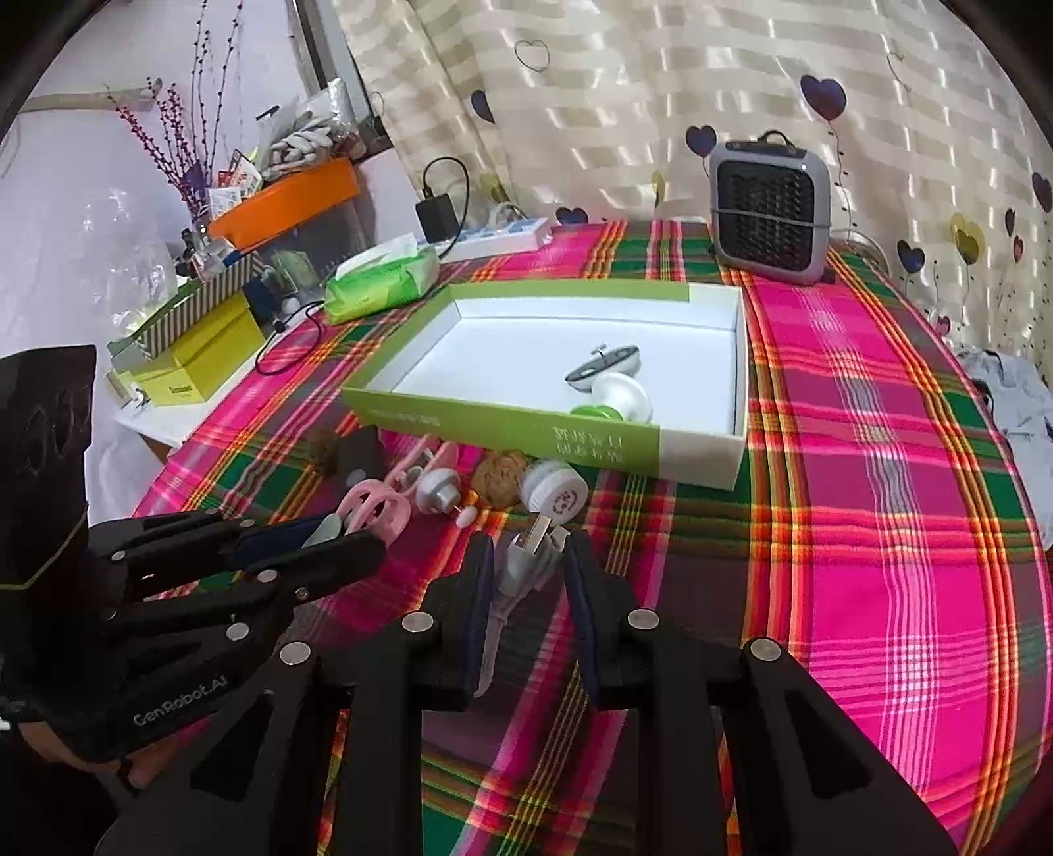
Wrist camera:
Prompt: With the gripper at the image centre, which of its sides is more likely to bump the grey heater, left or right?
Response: right

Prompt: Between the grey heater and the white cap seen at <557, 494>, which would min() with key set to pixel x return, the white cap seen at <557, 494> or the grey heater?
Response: the white cap

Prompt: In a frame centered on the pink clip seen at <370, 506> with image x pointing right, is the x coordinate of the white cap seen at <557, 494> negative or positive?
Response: positive

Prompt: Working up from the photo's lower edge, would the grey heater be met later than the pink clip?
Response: yes

